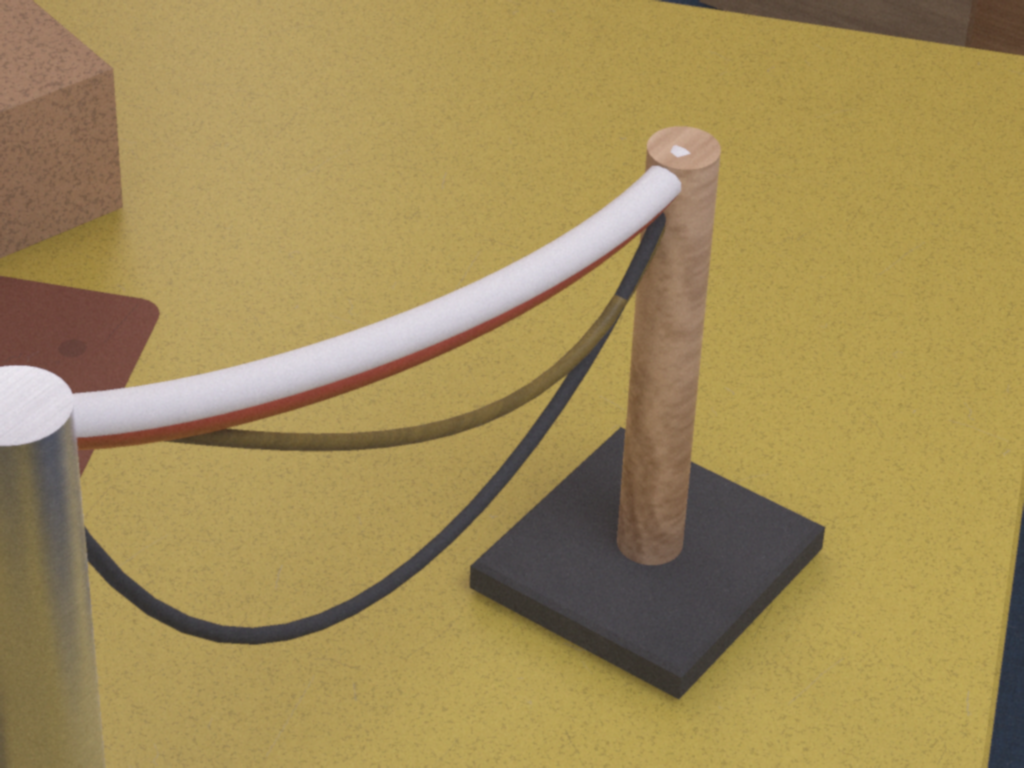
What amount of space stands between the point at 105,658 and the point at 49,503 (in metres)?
0.335

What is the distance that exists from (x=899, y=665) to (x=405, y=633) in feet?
0.575

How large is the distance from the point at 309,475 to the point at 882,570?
0.217 m

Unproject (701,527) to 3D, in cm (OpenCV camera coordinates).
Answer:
(6.9, 5.2, 105.0)

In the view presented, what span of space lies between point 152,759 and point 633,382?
0.207m

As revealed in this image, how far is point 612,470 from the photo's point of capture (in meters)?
1.072

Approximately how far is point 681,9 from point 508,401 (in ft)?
1.591

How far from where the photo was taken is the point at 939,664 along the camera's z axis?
3.351 ft

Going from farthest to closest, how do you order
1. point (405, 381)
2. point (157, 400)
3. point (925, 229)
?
point (925, 229) > point (405, 381) > point (157, 400)

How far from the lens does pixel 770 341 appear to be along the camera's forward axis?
1.156 metres

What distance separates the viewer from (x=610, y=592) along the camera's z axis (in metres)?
1.022

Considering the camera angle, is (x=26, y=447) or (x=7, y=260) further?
(x=7, y=260)

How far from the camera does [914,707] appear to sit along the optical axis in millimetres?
1005

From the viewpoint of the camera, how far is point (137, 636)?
1.019 meters

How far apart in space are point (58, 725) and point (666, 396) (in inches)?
12.33

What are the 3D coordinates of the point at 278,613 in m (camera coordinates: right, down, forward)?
(-0.083, 0.082, 1.030)

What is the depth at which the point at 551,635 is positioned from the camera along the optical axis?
3.367 ft

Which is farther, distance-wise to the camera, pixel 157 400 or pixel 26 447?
pixel 157 400

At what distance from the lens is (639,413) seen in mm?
992

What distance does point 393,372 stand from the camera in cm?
81.7

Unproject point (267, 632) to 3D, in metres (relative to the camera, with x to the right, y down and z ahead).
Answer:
(-0.070, 0.071, 0.826)

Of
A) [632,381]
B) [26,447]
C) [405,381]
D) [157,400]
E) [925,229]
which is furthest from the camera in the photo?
[925,229]

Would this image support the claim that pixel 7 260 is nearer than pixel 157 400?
No
